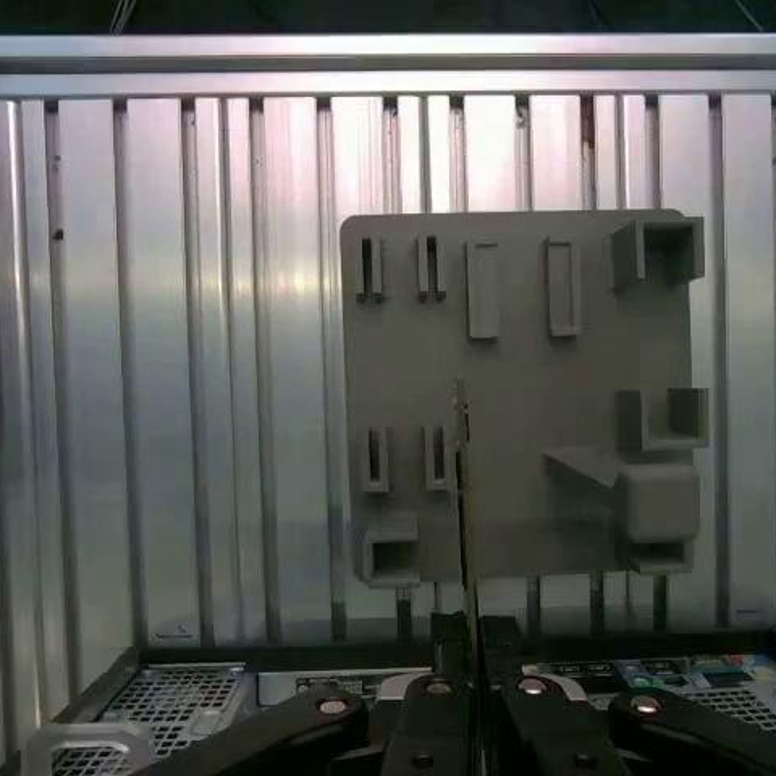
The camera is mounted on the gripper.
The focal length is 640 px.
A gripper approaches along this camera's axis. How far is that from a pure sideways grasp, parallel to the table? 89 deg
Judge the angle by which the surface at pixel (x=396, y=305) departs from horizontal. 2 deg
